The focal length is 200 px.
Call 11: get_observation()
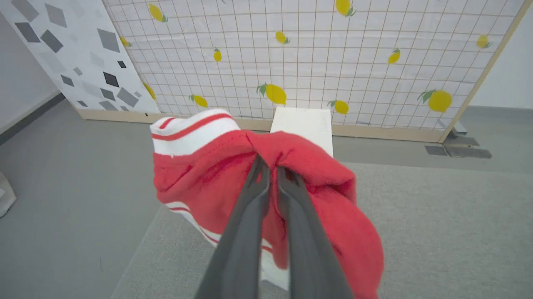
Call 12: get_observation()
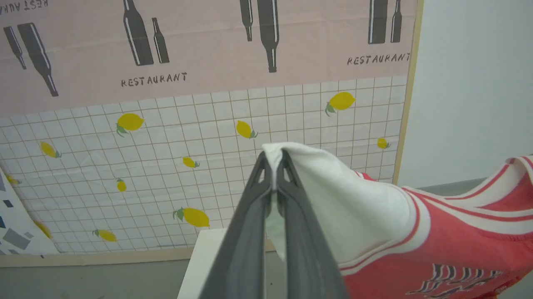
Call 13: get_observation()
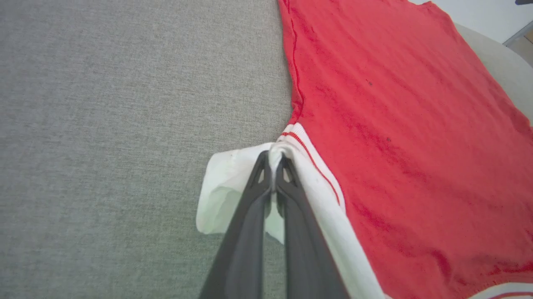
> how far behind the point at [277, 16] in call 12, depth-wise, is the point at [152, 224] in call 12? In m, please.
Relative to the camera, the point at [152, 224] in call 12 is deeper than the point at [277, 16] in call 12 by 0.214 m.
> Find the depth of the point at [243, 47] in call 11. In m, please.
The point at [243, 47] in call 11 has a depth from the camera of 0.698 m.
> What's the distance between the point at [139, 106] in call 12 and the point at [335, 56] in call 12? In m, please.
The straight-line distance between the point at [139, 106] in call 12 and the point at [335, 56] in call 12 is 0.539 m.
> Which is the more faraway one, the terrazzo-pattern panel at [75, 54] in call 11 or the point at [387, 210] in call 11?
Between the terrazzo-pattern panel at [75, 54] in call 11 and the point at [387, 210] in call 11, the one lying at greater depth is the terrazzo-pattern panel at [75, 54] in call 11.
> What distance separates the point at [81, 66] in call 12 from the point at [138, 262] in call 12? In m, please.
As the crow flies, the point at [81, 66] in call 12 to the point at [138, 262] in call 12 is 0.721 m.
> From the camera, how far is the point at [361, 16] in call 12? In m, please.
Measured from the camera, the point at [361, 16] in call 12 is 0.495 m away.
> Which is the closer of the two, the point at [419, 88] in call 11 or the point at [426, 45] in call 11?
Between the point at [419, 88] in call 11 and the point at [426, 45] in call 11, the one more in the foreground is the point at [426, 45] in call 11.
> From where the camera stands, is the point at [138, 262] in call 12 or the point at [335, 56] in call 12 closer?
Depth-wise, of the point at [138, 262] in call 12 and the point at [335, 56] in call 12, the nearer is the point at [335, 56] in call 12.
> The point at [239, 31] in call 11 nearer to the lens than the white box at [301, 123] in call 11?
Yep.
